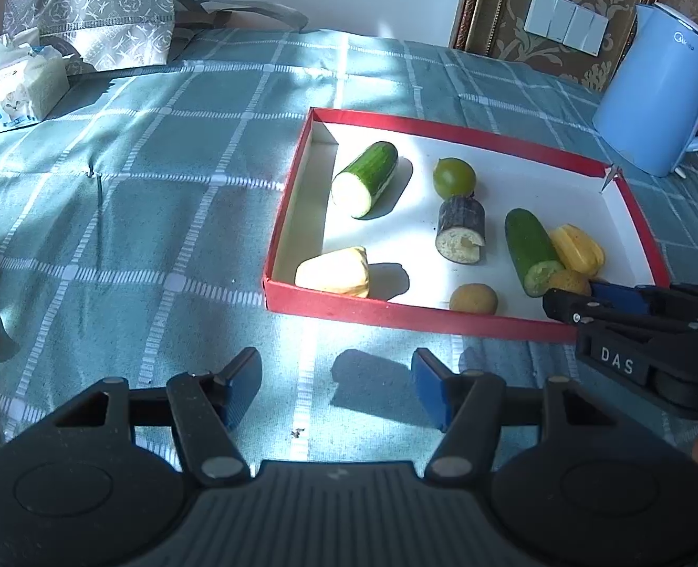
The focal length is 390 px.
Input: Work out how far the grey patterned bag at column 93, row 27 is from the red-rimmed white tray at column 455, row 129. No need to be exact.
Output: around 0.47 meters
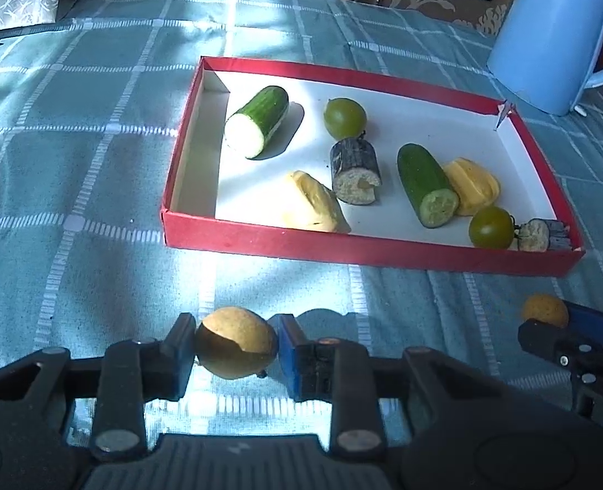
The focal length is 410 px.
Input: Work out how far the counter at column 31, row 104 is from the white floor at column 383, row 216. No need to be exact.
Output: around 0.32 meters
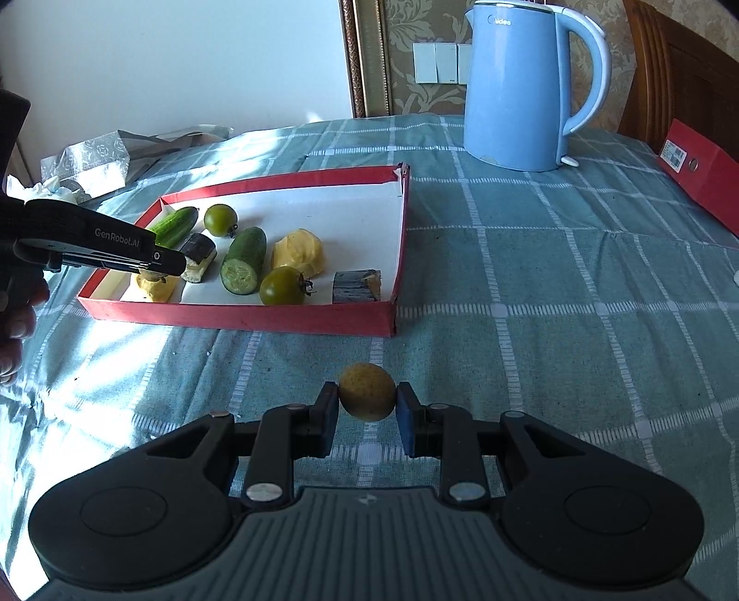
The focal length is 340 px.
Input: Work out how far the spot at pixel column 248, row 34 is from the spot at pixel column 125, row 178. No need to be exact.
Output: around 0.40 meters
